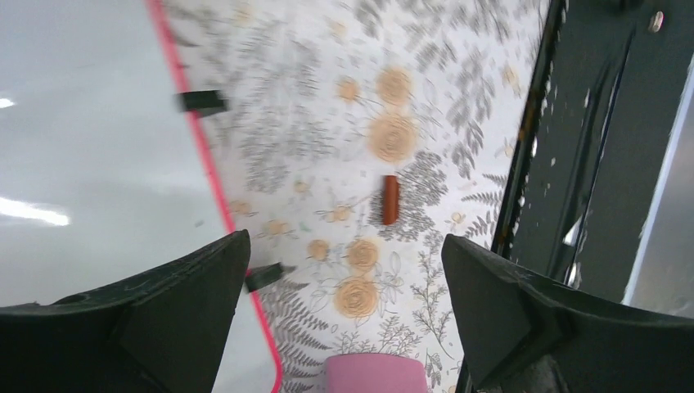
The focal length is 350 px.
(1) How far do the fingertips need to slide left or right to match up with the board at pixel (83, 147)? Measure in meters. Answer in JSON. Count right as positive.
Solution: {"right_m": -0.16}
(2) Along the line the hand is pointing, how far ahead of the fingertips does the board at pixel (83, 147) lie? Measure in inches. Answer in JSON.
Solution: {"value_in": 3}
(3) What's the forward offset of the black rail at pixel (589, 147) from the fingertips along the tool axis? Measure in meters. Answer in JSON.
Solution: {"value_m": 0.15}
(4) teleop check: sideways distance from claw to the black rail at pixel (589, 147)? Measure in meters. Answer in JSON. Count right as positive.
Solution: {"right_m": 0.22}
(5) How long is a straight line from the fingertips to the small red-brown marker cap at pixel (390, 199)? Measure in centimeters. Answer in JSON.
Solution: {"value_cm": 16}
